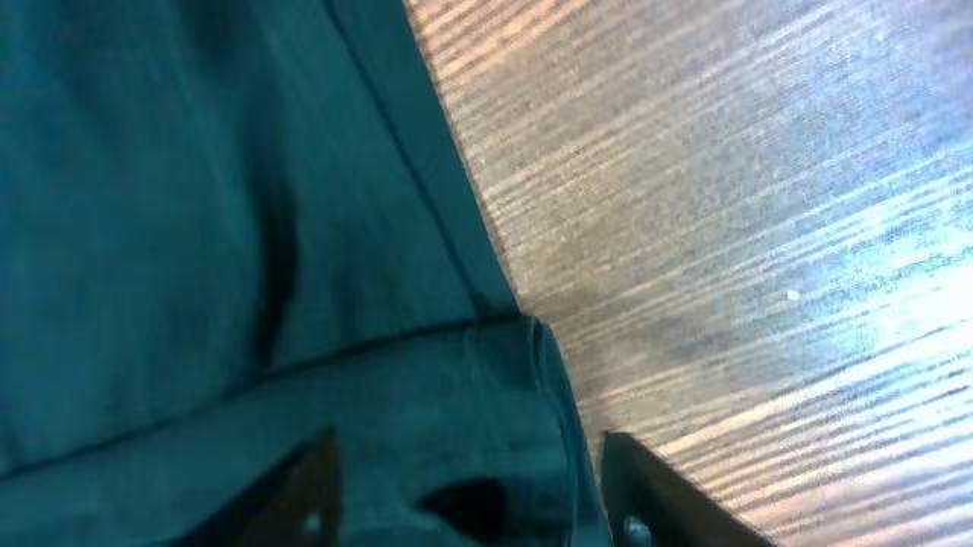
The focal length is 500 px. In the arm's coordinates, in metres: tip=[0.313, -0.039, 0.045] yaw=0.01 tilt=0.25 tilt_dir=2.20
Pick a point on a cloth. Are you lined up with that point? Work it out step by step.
Cloth: pixel (259, 297)
Going straight down, the gripper lands at: (509, 349)
Offset right in the image ≈ -0.082 m
Offset up in the image ≈ 0.012 m
Image right, in the arm's axes = (cos(yaw), sin(yaw)) = (cos(0.01), sin(0.01)) = (1.000, 0.010)
Image up, in the arm's axes = (-sin(yaw), cos(yaw)) = (-0.010, 1.000)
Move = offset right × image right + offset up × image up = -0.082 × (1.000, 0.010) + 0.012 × (-0.010, 1.000) = (-0.082, 0.011) m
New position = tip + move = (0.313, -0.039) + (-0.082, 0.011) = (0.231, -0.028) m
Distance to move = √((-0.082)² + 0.011²) = 0.083 m
Lined up (within 0.02 m)? 0.083 ≥ 0.02, so no
